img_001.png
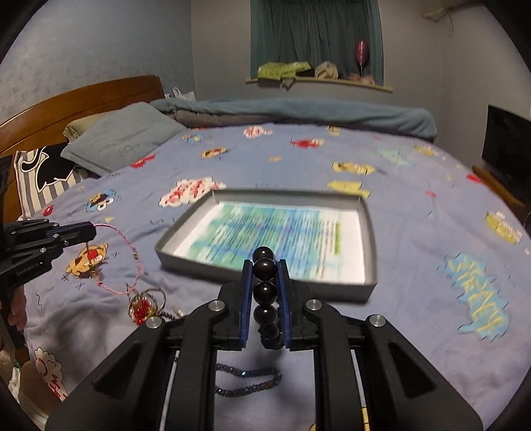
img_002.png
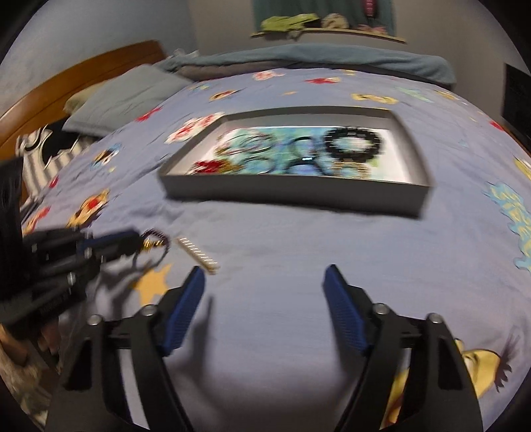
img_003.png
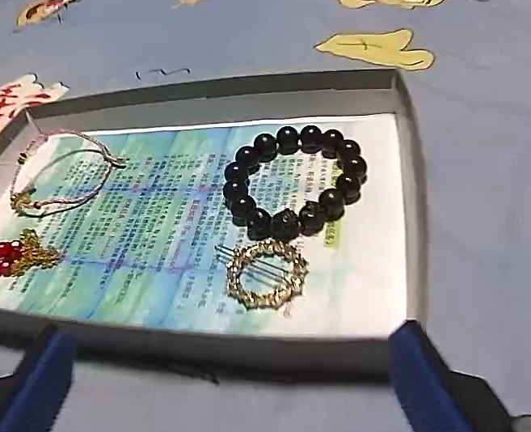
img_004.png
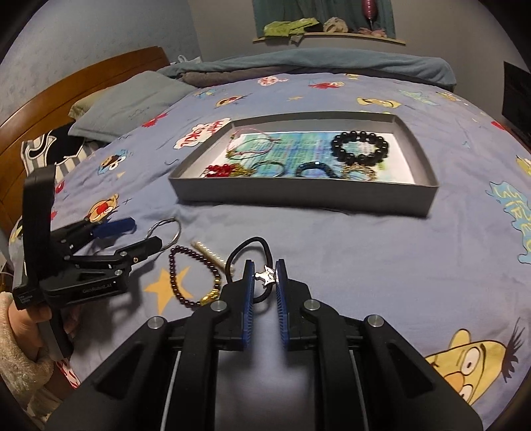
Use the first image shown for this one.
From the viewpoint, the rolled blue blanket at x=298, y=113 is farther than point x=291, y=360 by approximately 34.4 inches.
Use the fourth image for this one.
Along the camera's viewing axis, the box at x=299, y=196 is 7.1 inches out.
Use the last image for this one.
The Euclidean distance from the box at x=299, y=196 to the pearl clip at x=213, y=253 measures 3.7 inches.
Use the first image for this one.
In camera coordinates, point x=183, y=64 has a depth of 65.7 inches.
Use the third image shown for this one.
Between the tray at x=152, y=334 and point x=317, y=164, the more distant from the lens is point x=317, y=164.
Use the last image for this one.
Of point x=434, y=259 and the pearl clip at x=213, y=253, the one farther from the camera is the pearl clip at x=213, y=253.
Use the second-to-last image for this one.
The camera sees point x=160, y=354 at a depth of 8.1 inches.
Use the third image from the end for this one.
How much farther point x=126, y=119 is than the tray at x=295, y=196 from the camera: 16.6 inches.
